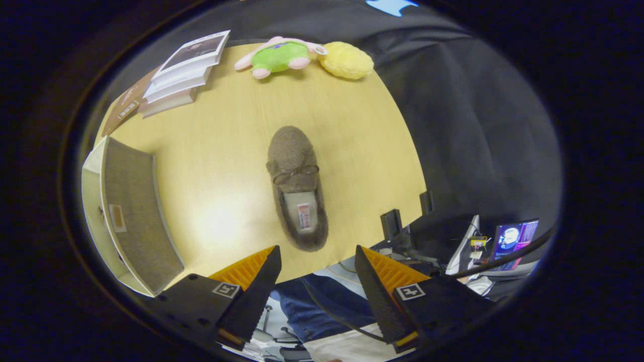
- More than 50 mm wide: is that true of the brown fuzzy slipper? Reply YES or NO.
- YES
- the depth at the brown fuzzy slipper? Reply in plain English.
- Its depth is about 241 mm.
